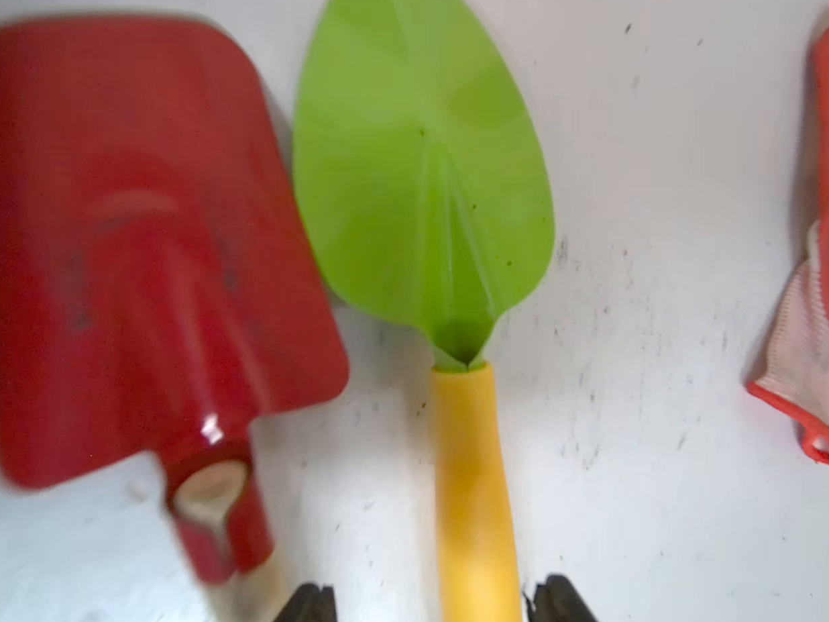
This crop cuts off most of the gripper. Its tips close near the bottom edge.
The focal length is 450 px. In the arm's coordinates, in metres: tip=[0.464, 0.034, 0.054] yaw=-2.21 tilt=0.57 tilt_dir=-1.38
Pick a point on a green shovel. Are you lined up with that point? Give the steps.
Green shovel: at (421, 182)
Going straight down, the gripper lands at: (365, 521)
Offset right in the image ~ 0.010 m
Offset up in the image ~ 0.092 m
Image right, in the arm's axes = (cos(yaw), sin(yaw)) = (cos(-2.21), sin(-2.21)) = (-0.597, -0.803)
Image up, in the arm's axes = (-sin(yaw), cos(yaw)) = (0.803, -0.597)
Move = offset right * image right + offset up * image up = 0.010 * (-0.597, -0.803) + 0.092 * (0.803, -0.597) = (0.068, -0.063) m
Target = tip + move = (0.464, 0.034) + (0.068, -0.063) = (0.532, -0.029) m
Distance to move = sqrt(0.068**2 + (-0.063)**2) = 0.093 m
Lined up (within 0.02 m)? 0.093 >= 0.02, so no
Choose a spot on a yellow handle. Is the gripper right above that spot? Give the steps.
Yellow handle: at (475, 517)
Going straight down, the gripper lands at: (365, 521)
Offset right in the image ~ 0.024 m
Offset up in the image ~ 0.006 m
Image right, in the arm's axes = (cos(yaw), sin(yaw)) = (cos(-2.21), sin(-2.21)) = (-0.597, -0.803)
Image up, in the arm's axes = (-sin(yaw), cos(yaw)) = (0.803, -0.597)
Move = offset right * image right + offset up * image up = 0.024 * (-0.597, -0.803) + 0.006 * (0.803, -0.597) = (-0.010, -0.023) m
Target = tip + move = (0.464, 0.034) + (-0.010, -0.023) = (0.454, 0.011) m
Distance to move = sqrt((-0.010)**2 + (-0.023)**2) = 0.025 m
Lined up (within 0.02 m)? 0.025 >= 0.02, so no
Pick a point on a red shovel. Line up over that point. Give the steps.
Red shovel: at (161, 330)
Going straight down, the gripper lands at: (365, 521)
Offset right in the image ~ -0.051 m
Offset up in the image ~ 0.055 m
Image right, in the arm's axes = (cos(yaw), sin(yaw)) = (cos(-2.21), sin(-2.21)) = (-0.597, -0.803)
Image up, in the arm's axes = (-sin(yaw), cos(yaw)) = (0.803, -0.597)
Move = offset right * image right + offset up * image up = -0.051 * (-0.597, -0.803) + 0.055 * (0.803, -0.597) = (0.075, 0.008) m
Target = tip + move = (0.464, 0.034) + (0.075, 0.008) = (0.539, 0.042) m
Distance to move = sqrt(0.075**2 + 0.008**2) = 0.075 m
Lined up already (within 0.02 m)? 0.075 >= 0.02, so no
